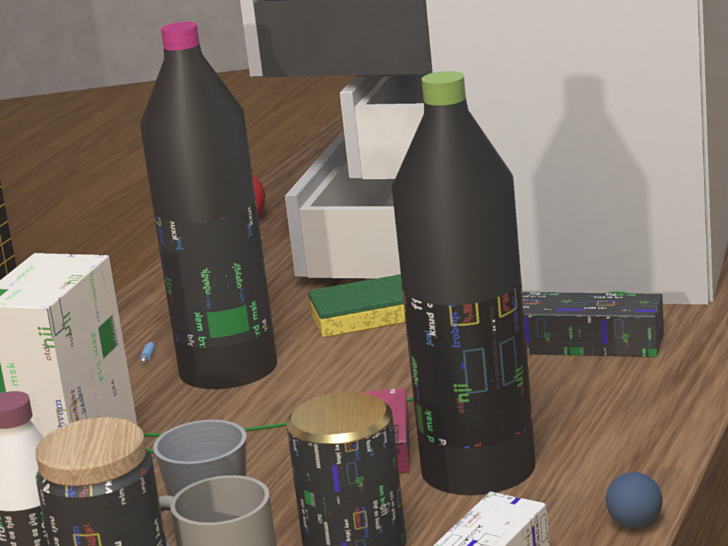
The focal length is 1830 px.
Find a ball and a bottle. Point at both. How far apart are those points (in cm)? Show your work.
Ball: pixel (633, 500), depth ≈ 127.4 cm
Bottle: pixel (206, 220), depth ≈ 152.3 cm
Gap in the image plane ≈ 37.8 cm
Depth gap = 152.3 - 127.4 = 24.9 cm
Total distance = sqrt(gap in the image plane^2 + depth gap^2) = sqrt(37.8^2 + 24.9^2) = 45.3 cm
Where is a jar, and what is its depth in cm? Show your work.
Location: (98, 485)
Edge pixels: (38, 496), (155, 477)
Size in the image = sqrt((155 - 38)^2 + (496 - 477)^2) = 119 px
Physical size ≈ 7.5 cm
Distance from the camera = focal length * physical size / size in the image = 1830 * 7.5 / 119 = 115.3 cm
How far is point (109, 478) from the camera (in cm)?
115.1
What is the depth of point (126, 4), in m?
4.894
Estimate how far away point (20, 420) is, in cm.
120.0
